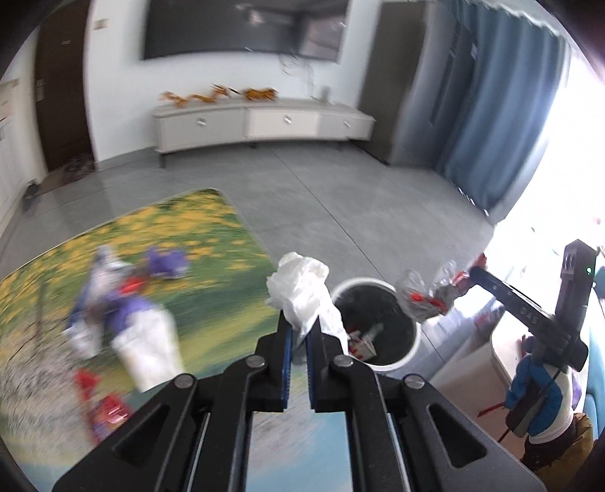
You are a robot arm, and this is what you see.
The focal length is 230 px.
For this image, determine the depth of the spot at pixel (316,173). No need to be exact.
1.5 m.

Is it more than 3 m from the camera to the spot at pixel (312,123)? (yes/no)
No.

depth of the spot at pixel (428,173)
No need to be exact.
2.1 m.

Tell me how far into the scene the spot at pixel (441,210) sits, measured from the camera. No need to be exact.
1.5 m.

Which one is closer up, the spot at pixel (236,387) or the spot at pixel (463,157)?
The spot at pixel (236,387).

How much distance separates the camera from the spot at pixel (400,73)? No need to be exact.
1.4 m.

